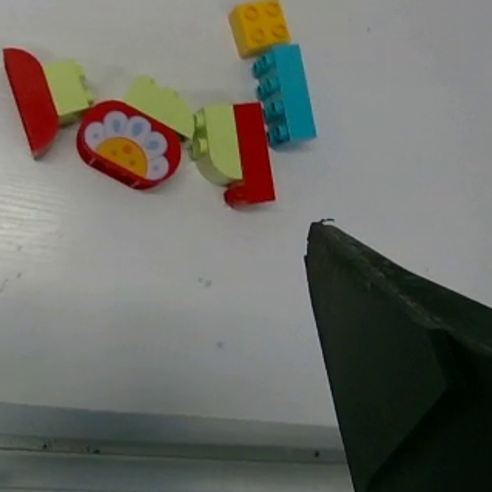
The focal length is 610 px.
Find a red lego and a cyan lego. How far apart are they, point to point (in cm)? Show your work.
Red lego: pixel (253, 190), depth ~ 37.2 cm
Cyan lego: pixel (281, 91), depth ~ 38.7 cm
Gap across the image ~ 6.5 cm
Depth gap = 38.7 - 37.2 = 1.5 cm
Total distance = sqrt(gap across the image**2 + depth gap**2) = sqrt(6.5**2 + 1.5**2) = 6.7 cm
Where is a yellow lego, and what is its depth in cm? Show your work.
Position in the image: (258, 22)
Edges: (232, 34), (284, 18)
Span in the image = sqrt((284 - 232)**2 + (34 - 18)**2) = 54 px
Actual span ~ 3.6 cm
Depth = focal length * actual span / span in the image = 610 * 3.6 / 54 = 40.7 cm
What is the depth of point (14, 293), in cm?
36.0
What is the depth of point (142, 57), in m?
0.401
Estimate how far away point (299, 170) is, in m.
0.415
